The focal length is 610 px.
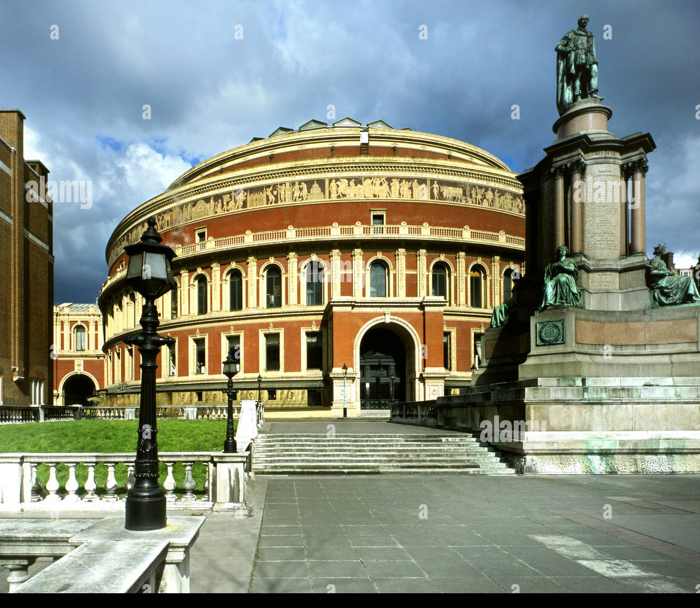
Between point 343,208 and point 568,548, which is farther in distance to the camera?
point 343,208

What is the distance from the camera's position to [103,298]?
6085 cm

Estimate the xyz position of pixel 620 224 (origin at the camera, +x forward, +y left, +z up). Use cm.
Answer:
(1749, -763, 226)

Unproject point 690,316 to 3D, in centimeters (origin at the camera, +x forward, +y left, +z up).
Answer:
(1604, -878, -33)

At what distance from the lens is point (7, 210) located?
34588mm

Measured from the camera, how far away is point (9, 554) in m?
4.14

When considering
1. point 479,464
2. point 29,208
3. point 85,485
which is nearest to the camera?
point 85,485

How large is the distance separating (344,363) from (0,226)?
21.1 m

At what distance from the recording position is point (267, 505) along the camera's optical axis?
11.2 m

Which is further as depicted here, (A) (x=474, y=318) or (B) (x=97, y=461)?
(A) (x=474, y=318)

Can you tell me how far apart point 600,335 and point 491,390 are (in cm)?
340

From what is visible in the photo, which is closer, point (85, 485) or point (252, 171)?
point (85, 485)

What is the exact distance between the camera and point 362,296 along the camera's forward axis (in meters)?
42.3

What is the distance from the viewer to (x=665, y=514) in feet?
32.3

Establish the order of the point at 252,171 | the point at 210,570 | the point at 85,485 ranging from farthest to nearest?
the point at 252,171 > the point at 85,485 > the point at 210,570

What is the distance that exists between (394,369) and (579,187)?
25.6 m

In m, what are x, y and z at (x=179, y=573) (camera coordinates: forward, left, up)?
(4.32, 1.21, -1.92)

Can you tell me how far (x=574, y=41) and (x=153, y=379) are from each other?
17633mm

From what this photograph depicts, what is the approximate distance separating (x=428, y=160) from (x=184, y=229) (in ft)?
64.7

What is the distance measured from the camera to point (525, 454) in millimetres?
15454

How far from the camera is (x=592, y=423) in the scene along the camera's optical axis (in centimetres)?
1527

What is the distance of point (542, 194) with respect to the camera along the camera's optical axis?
762 inches

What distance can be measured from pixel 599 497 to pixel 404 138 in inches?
1639
